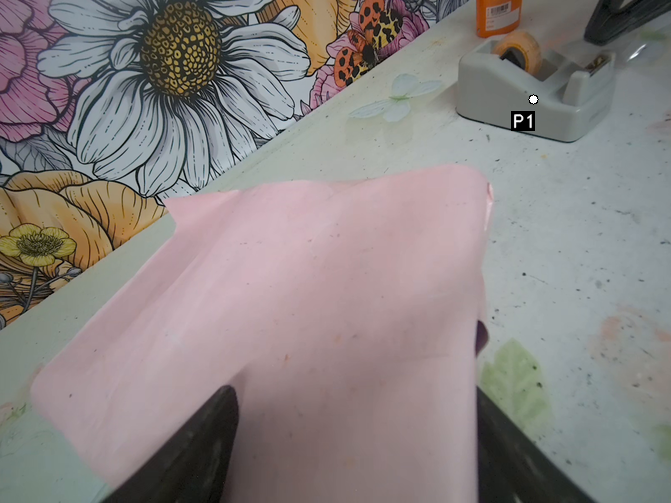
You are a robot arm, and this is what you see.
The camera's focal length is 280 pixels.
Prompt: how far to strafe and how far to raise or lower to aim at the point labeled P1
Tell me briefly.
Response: Move the gripper 14.9 centimeters to the right and 8.2 centimeters up.

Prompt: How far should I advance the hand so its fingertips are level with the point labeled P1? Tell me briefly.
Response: Looks like 18.6 centimeters.

